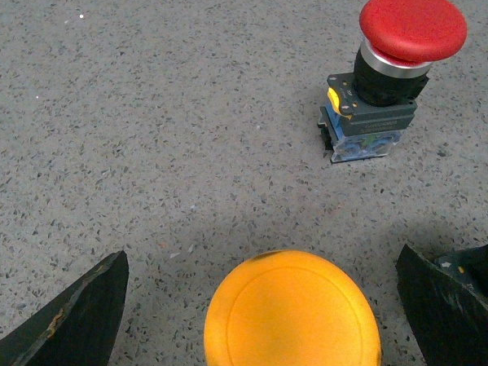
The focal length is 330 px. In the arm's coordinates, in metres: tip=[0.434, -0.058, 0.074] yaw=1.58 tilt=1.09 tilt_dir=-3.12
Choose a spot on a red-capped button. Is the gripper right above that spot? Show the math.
Red-capped button: at (415, 26)
Where the gripper would land: (247, 297)
Error right in the image ~ 0.059 m
Error up in the image ~ 0.078 m
Image right, in the arm's axes = (cos(yaw), sin(yaw)) = (cos(1.58), sin(1.58)) = (-0.009, 1.000)
Image up, in the arm's axes = (-sin(yaw), cos(yaw)) = (-1.000, -0.009)
Move = error right * image right + error up * image up = 0.059 * (-0.009, 1.000) + 0.078 * (-1.000, -0.009) = (-0.079, 0.058) m
Goal = tip + move = (0.434, -0.058) + (-0.079, 0.058) = (0.355, 0.000) m
Length of the move = sqrt((-0.079)**2 + 0.058**2) = 0.098 m
Lined up (within 0.02 m)? 0.098 >= 0.02, so no
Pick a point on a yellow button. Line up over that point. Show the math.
Yellow button: at (289, 319)
Where the gripper would land: (247, 297)
Error right in the image ~ 0.006 m
Error up in the image ~ -0.022 m
Image right, in the arm's axes = (cos(yaw), sin(yaw)) = (cos(1.58), sin(1.58)) = (-0.009, 1.000)
Image up, in the arm's axes = (-sin(yaw), cos(yaw)) = (-1.000, -0.009)
Move = error right * image right + error up * image up = 0.006 * (-0.009, 1.000) + (-0.022) * (-1.000, -0.009) = (0.022, 0.006) m
Goal = tip + move = (0.434, -0.058) + (0.022, 0.006) = (0.456, -0.052) m
Length of the move = sqrt(0.022**2 + 0.006**2) = 0.023 m
Lined up before the move (within 0.02 m)? 0.023 >= 0.02, so no
